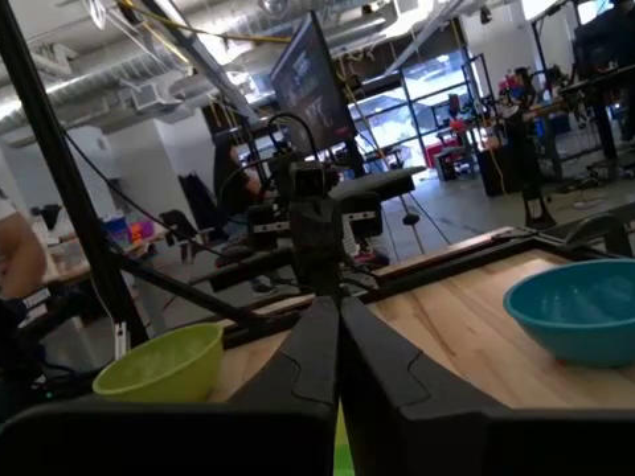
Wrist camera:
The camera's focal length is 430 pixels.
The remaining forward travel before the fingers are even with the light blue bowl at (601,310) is 0.287 m.
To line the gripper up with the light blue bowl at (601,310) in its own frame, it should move 0.304 m to the right and 0.164 m down.
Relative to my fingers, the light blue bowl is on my right.
